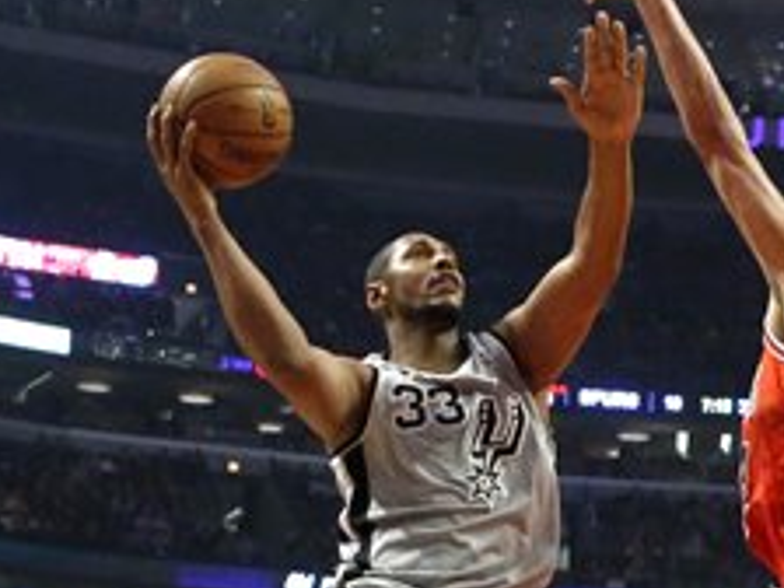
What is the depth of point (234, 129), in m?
4.82
